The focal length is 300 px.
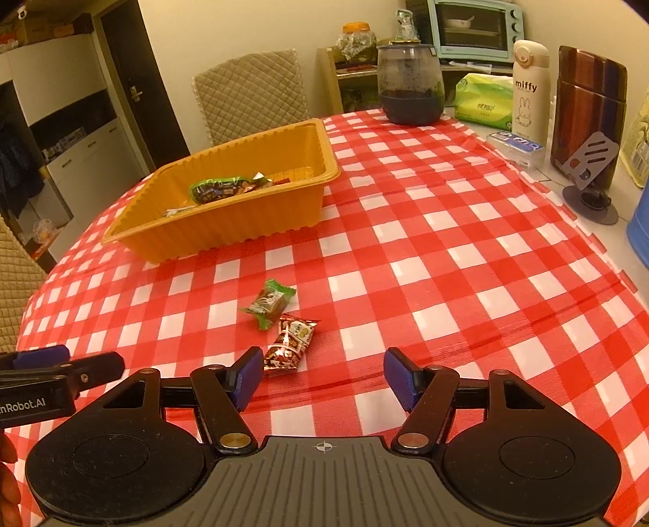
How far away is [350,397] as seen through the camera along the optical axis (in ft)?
0.610

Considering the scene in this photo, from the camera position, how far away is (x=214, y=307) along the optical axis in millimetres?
268

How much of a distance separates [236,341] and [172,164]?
13.91 inches

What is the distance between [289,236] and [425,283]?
0.499 ft

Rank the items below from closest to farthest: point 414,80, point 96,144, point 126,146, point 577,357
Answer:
1. point 577,357
2. point 414,80
3. point 96,144
4. point 126,146

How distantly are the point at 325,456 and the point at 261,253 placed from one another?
0.897 feet

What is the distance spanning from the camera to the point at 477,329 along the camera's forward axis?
7.87 inches

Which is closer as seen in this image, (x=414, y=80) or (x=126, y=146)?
(x=414, y=80)

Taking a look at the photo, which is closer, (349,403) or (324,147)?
(349,403)

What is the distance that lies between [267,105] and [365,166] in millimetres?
918

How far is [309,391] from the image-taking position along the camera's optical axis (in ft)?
0.638

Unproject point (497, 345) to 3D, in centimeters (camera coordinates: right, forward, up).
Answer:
(12.3, 18.7, -4.6)

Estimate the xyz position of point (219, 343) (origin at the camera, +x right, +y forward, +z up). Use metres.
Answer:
(-0.087, 0.238, -0.052)

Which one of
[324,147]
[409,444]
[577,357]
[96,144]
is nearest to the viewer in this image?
[409,444]

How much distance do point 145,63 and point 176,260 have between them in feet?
10.651

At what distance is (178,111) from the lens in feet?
3.997

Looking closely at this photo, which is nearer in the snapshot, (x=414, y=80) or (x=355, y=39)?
(x=414, y=80)

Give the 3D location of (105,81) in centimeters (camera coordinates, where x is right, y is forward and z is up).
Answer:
(-223.6, 197.3, 204.3)

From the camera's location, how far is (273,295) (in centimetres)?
24.6

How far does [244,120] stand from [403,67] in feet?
2.833

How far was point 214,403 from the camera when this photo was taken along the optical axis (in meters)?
0.071

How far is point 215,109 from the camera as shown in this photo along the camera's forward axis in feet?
3.424

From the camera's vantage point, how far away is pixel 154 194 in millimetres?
391
